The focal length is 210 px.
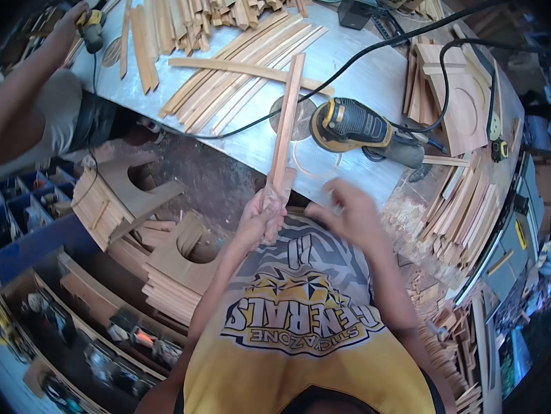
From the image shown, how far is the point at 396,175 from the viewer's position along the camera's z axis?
47.7cm

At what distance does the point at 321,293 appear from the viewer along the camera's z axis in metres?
0.276

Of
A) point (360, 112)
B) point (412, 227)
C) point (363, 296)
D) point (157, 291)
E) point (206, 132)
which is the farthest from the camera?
point (157, 291)

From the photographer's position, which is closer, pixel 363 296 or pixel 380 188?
pixel 363 296

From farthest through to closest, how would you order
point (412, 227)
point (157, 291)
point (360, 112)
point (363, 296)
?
point (157, 291) → point (412, 227) → point (363, 296) → point (360, 112)

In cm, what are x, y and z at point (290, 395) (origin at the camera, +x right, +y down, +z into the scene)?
(1.3, 17.3, 13.8)

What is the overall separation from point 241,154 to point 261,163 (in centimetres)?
5.2

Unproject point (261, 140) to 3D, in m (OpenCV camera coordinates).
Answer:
(-0.032, -0.150, 0.463)

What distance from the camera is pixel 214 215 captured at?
137.3cm

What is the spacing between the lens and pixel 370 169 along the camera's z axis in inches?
18.68

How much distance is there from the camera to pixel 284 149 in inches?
15.30

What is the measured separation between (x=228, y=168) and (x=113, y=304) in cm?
103.1

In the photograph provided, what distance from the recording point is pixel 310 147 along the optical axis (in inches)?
18.43

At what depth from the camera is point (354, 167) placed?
0.476m

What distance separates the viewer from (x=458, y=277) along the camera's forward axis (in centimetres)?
55.0

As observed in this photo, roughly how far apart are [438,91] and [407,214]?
336 millimetres

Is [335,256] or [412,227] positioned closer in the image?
[335,256]

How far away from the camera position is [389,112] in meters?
0.436

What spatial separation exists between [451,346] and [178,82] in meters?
2.632

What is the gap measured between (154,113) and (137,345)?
37.41 inches

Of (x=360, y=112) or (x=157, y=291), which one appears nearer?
(x=360, y=112)

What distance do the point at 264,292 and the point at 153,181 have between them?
1.359 m

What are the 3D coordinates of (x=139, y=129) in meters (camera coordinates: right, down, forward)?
(-0.692, -0.402, 0.869)
